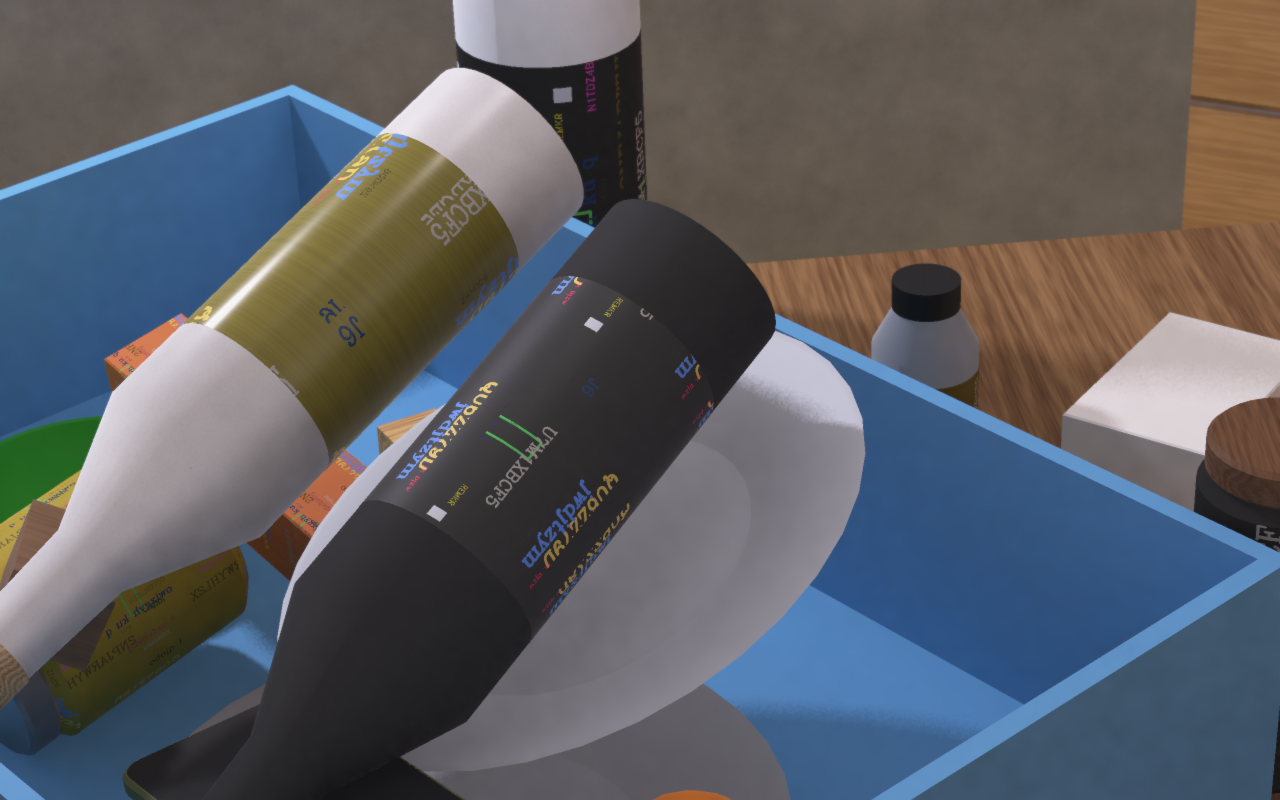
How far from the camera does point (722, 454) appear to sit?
1.092m

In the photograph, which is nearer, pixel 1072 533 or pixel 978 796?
pixel 978 796

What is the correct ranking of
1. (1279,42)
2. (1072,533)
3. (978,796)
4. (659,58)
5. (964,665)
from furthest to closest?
(1279,42) > (659,58) > (964,665) > (1072,533) > (978,796)

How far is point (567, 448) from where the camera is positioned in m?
0.984

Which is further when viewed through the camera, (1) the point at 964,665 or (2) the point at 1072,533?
(1) the point at 964,665

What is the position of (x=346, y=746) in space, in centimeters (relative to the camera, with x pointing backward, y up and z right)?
(-95.3, -11.5, -9.8)

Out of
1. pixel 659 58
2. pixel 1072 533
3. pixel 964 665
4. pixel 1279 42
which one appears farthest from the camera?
pixel 1279 42

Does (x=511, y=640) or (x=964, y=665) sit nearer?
(x=511, y=640)

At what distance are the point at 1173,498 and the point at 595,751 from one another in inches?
11.36

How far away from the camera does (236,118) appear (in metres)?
1.376

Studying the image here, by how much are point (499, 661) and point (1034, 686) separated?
254 millimetres

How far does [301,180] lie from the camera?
141.2cm

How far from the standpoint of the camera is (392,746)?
963 millimetres

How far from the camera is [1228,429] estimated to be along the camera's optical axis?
1043mm

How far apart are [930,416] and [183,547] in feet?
0.964

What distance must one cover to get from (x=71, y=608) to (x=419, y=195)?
7.88 inches

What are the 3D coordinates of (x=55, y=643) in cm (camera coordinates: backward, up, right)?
(-101.6, -8.6, -20.7)

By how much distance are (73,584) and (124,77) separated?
2.341 feet

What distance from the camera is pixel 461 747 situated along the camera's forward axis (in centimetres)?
100.2

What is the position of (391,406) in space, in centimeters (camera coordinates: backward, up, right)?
(-136.0, -0.3, -11.8)

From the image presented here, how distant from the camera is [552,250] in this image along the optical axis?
1.270 metres

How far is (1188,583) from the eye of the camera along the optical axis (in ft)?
3.413

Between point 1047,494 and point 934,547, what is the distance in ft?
0.248
